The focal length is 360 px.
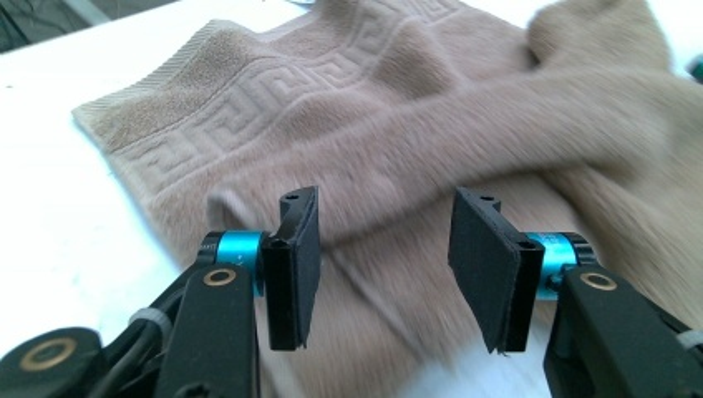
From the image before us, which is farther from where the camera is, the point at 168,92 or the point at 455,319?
the point at 168,92

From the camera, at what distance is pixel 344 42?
0.939 ft

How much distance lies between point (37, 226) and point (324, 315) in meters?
0.16

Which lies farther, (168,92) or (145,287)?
(168,92)

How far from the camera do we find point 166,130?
0.749ft

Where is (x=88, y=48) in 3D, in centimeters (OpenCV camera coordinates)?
(-20.1, -11.5, 27.3)

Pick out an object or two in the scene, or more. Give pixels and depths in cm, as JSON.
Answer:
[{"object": "towel", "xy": [372, 106], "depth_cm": 24.0}]

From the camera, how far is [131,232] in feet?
0.61

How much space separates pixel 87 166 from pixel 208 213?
0.09m

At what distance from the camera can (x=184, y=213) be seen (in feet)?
0.64

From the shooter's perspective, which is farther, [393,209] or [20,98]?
[20,98]

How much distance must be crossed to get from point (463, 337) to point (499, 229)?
0.10 m

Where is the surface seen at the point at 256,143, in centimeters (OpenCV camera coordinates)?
(-6.0, -3.5, 22.6)

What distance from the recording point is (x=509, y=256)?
7.2cm

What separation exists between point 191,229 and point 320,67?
0.15 m

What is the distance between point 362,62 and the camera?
27.1cm

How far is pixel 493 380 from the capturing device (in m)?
0.16

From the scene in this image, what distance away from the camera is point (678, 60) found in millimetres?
302
